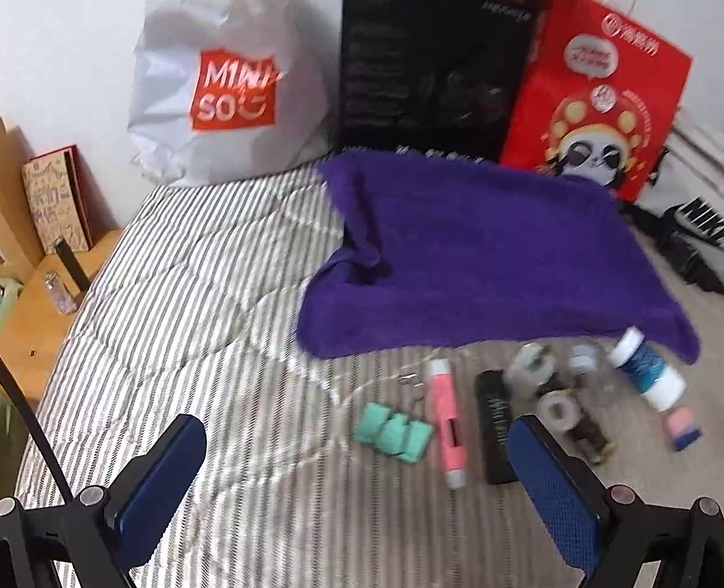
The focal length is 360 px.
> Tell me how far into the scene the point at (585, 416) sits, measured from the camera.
21.4 cm
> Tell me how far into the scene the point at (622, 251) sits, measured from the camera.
33.7 cm
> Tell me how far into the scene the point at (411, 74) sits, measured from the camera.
34.4 cm
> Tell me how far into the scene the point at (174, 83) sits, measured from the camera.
28.7 cm
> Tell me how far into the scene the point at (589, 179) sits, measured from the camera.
38.2 cm
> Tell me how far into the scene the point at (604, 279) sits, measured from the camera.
31.8 cm
